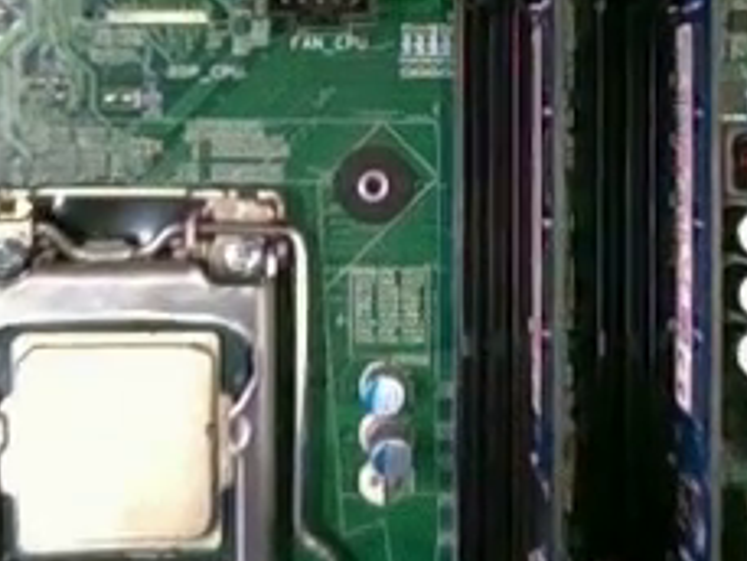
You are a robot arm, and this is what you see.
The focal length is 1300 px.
width of the processor socket at (109, 468)? Measure in cm. Round it. Leave out the unit. 3
